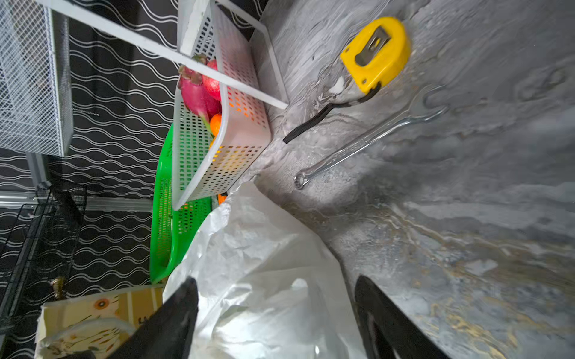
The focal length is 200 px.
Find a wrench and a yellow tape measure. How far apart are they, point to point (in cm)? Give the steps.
Wrench: at (418, 114), depth ~ 17.3 cm
Yellow tape measure: at (376, 54), depth ~ 18.6 cm
Difference across the image ~ 6.3 cm
Depth difference = 18.6 - 17.3 = 1.3 cm
Straight-line distance = sqrt(difference across the image**2 + depth difference**2) = sqrt(6.3**2 + 1.3**2) = 6.4 cm
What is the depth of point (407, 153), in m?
0.18
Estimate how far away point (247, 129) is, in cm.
28.7
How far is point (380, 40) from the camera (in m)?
0.18
